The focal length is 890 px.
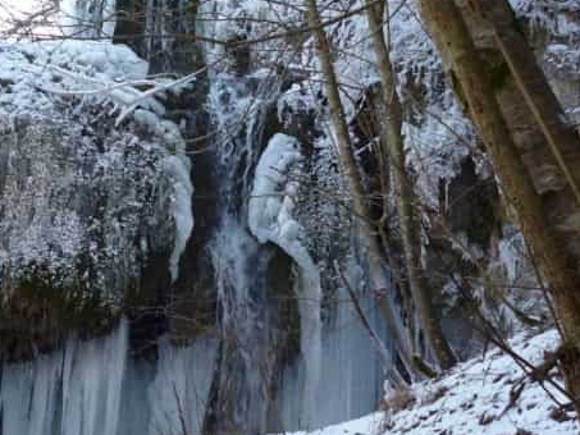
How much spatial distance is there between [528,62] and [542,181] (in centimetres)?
25

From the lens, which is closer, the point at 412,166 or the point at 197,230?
the point at 412,166

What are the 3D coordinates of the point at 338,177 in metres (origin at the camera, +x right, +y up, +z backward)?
(0.50, 0.43, -9.49)

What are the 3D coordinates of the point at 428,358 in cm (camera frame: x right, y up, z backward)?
(103, -106, -682)

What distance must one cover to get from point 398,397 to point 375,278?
4.86ft

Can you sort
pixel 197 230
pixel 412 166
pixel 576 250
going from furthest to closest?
pixel 197 230
pixel 412 166
pixel 576 250

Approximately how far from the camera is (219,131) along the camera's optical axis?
9.79m

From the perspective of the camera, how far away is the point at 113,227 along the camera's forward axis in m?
8.70

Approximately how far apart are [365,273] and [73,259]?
3009mm

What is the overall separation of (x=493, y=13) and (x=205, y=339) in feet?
25.4

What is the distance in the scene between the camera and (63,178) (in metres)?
8.52

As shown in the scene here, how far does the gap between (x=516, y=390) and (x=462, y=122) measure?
20.3 ft

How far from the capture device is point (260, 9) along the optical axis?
818cm

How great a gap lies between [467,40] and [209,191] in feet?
26.4

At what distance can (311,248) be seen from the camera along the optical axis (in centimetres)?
938

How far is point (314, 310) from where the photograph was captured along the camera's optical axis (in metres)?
9.21

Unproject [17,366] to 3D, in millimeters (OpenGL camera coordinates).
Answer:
(-2562, -1400, -8229)

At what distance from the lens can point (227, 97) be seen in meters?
9.99

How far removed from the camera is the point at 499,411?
429 centimetres

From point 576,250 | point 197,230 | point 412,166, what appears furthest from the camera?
point 197,230

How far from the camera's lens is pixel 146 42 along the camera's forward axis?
31.0ft

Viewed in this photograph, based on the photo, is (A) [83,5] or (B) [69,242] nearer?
(B) [69,242]
